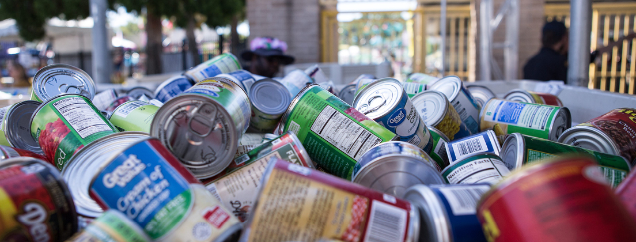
The silver can lid @ [62, 82] length in mm?

78 millimeters

From the image, estimate how long the can with blue label @ [393, 111] really is. Report lengths in mm.

100 millimeters

For a two-finger grasp, how wide is the can of tomato @ [332, 129] in mm?

68 millimeters

How far from the camera would you say the silver can lid @ [62, 82] is in mm?

630 millimeters

length the can of beans @ [552, 149] please
Report lengths in mm.

127 millimeters

